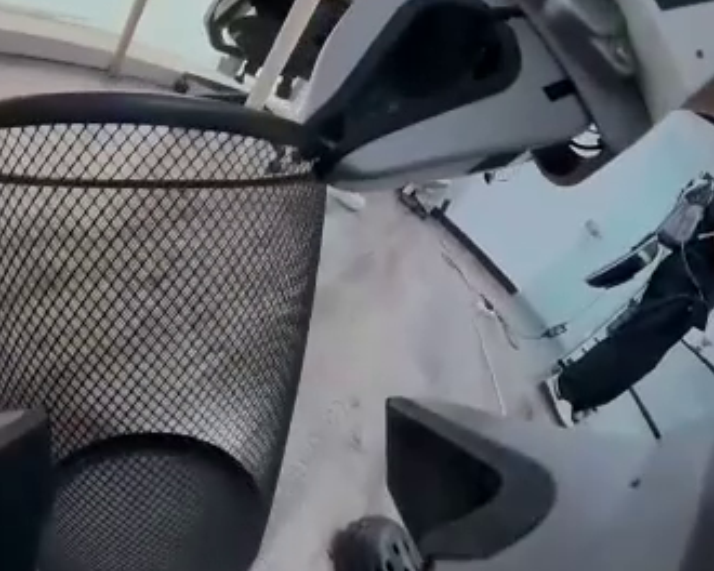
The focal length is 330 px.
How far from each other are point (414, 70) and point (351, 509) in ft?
1.670

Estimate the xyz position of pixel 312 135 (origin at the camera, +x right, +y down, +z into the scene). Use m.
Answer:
(-0.013, -0.051, 0.105)

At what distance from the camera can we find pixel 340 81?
10.6 centimetres

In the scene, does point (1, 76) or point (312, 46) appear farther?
point (312, 46)

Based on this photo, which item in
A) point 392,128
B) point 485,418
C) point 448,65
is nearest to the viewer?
point 485,418

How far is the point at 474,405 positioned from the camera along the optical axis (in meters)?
0.977

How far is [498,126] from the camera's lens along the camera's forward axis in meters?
0.115

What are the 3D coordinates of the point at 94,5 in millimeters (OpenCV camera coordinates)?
(-962, -1183, 746)

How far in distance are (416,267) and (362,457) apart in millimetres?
1088

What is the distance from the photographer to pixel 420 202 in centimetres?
285.1

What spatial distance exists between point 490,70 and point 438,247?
7.110 feet

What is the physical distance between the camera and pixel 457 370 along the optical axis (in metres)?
1.053

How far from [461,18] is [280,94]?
1276 mm

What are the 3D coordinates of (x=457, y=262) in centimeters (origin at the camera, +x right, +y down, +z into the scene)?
(68.5, -14.6, 234.6)

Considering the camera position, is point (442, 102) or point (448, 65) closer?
point (442, 102)

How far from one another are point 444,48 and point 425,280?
1.372 meters

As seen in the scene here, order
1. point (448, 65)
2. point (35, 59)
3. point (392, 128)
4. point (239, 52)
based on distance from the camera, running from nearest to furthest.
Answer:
point (392, 128) → point (448, 65) → point (35, 59) → point (239, 52)

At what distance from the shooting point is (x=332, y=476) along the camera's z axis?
453mm

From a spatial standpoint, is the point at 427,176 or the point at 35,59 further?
the point at 35,59

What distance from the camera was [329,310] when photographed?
0.748 m

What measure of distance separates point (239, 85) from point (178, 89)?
0.272m

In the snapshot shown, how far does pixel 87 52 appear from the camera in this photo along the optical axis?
672mm

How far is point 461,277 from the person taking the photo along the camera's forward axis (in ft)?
6.817
